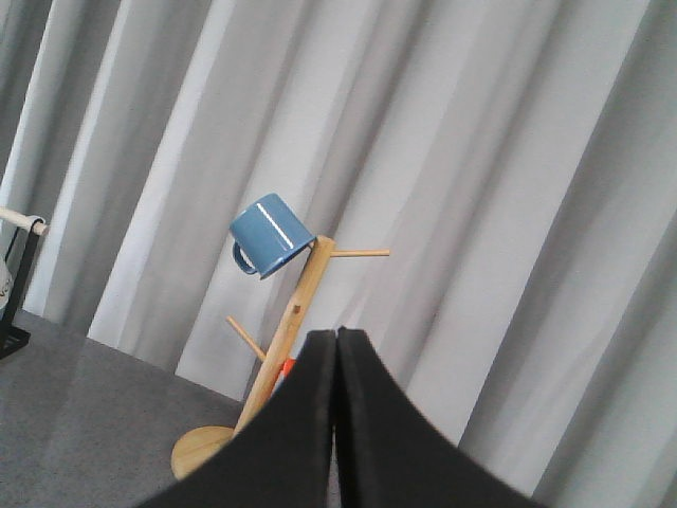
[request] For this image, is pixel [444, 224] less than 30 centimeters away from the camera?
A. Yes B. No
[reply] B. No
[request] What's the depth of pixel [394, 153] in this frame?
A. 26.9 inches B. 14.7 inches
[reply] A. 26.9 inches
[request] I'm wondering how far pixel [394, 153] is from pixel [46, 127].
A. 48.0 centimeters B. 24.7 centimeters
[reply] A. 48.0 centimeters
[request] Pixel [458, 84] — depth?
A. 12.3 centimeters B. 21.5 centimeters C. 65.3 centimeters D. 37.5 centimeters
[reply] C. 65.3 centimeters
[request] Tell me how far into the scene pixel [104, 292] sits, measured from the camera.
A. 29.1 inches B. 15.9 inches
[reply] A. 29.1 inches
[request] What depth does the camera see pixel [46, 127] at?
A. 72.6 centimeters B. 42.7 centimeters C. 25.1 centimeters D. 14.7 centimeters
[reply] A. 72.6 centimeters
